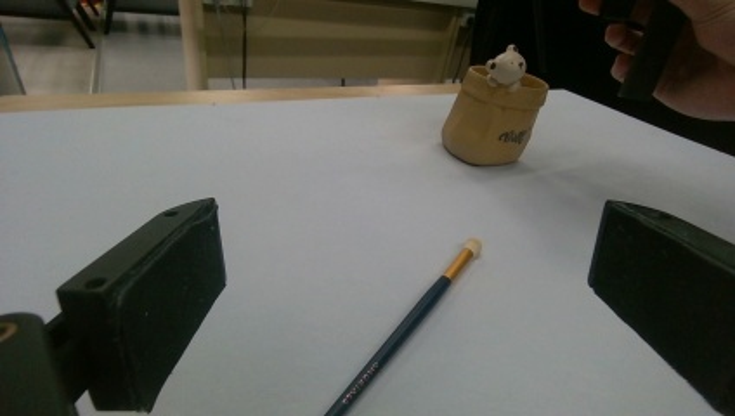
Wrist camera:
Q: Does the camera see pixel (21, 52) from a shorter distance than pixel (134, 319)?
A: No.
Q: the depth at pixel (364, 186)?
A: 29.7 cm.
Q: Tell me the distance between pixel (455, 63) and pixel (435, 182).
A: 177.8 cm.
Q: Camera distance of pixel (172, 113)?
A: 35.2 cm.
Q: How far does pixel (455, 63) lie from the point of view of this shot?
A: 190.3 cm.
